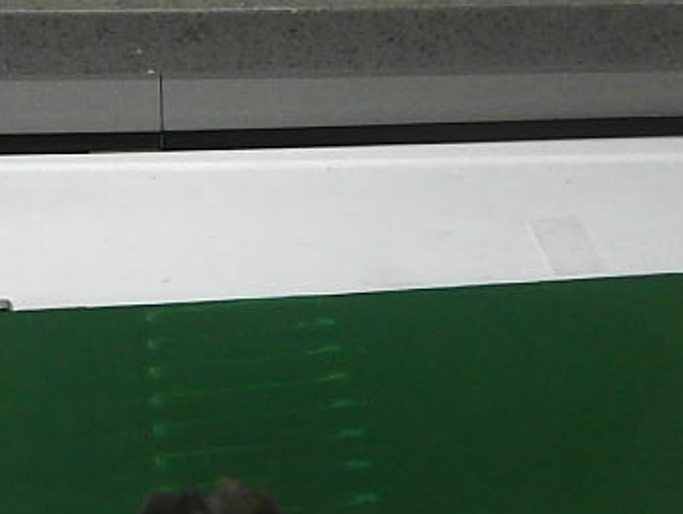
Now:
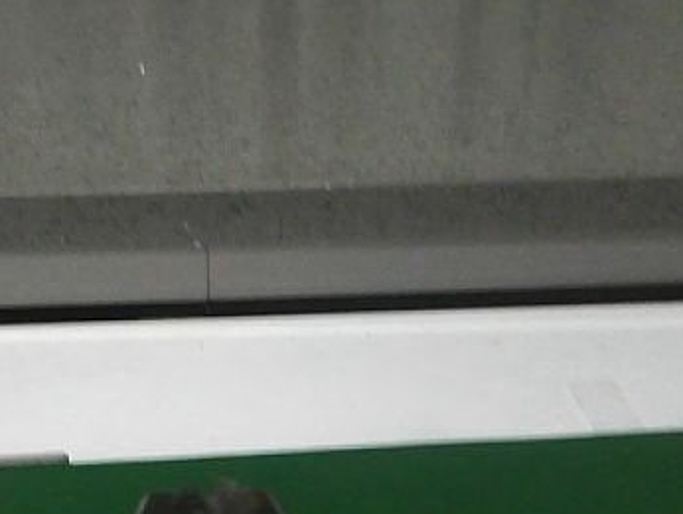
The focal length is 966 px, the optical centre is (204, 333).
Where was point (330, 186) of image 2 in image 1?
[295, 8]
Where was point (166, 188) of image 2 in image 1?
[116, 8]
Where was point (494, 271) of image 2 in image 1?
[465, 105]
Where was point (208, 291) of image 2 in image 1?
[161, 122]
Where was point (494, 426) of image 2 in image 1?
[456, 269]
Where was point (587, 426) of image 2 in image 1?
[550, 269]
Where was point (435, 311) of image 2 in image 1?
[401, 147]
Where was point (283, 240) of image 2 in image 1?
[243, 68]
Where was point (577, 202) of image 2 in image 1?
[557, 30]
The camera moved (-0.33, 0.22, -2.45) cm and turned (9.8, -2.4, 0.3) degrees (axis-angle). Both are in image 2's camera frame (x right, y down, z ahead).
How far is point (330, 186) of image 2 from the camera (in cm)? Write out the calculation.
Same point in image 1: (295, 8)
Lens distortion: small
Corrected for the turn = (295, 8) rotated by (-9.8, 2.4, -0.3) degrees = (330, 182)
Shift in y = 182 − 186 = -4 px, too small to triangulate
Estimated depth ≈ 58.3 cm
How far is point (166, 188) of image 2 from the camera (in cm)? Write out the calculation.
Same point in image 1: (116, 8)
Lens distortion: small
Corrected for the turn = (116, 8) rotated by (-9.8, 2.4, -0.3) degrees = (158, 185)
Shift in x = 158 − 166 = -8 px, too small to triangulate
Estimated depth ≈ 58.6 cm
